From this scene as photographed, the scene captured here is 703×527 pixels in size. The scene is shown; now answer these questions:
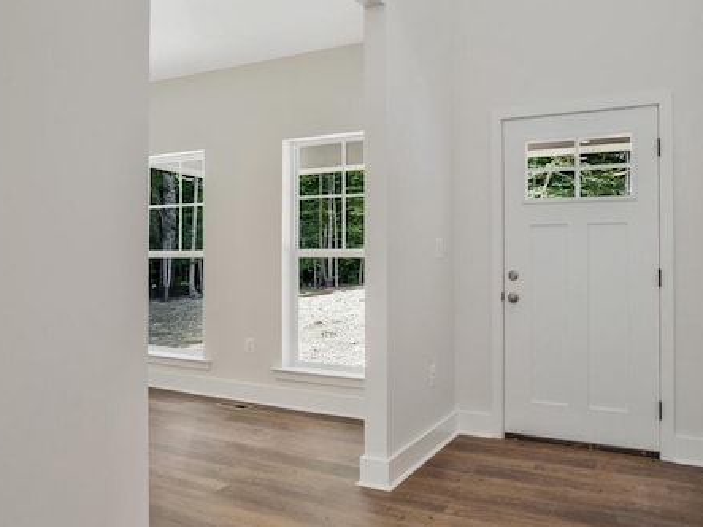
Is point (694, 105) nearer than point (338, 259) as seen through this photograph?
Yes

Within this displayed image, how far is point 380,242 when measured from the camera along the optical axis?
107 inches

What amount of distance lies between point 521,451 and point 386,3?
8.37ft

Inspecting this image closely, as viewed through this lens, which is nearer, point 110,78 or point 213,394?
point 110,78

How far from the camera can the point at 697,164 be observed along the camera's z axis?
288cm

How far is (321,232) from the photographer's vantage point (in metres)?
4.37

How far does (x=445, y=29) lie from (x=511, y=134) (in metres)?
0.79

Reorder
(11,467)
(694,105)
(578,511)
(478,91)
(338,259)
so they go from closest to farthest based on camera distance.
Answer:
(11,467)
(578,511)
(694,105)
(478,91)
(338,259)

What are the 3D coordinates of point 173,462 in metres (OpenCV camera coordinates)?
(-0.98, 1.11, 3.20)

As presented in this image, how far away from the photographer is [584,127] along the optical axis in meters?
3.19

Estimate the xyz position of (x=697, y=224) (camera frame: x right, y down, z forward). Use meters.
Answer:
(1.93, -0.22, 2.89)

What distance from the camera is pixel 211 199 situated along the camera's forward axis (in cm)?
476

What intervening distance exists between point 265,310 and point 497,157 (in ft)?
7.16

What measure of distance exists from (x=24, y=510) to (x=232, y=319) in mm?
3436

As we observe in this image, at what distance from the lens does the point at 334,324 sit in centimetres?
435

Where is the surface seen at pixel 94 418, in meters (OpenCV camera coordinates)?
(-0.60, 0.37, 1.38)

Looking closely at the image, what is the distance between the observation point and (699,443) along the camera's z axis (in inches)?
113

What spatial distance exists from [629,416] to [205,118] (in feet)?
13.0

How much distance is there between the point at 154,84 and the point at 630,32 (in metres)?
3.96

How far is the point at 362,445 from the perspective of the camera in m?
3.37

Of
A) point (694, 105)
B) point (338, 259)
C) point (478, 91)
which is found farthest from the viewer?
point (338, 259)

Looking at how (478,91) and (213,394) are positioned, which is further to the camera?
(213,394)

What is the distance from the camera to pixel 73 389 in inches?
52.6
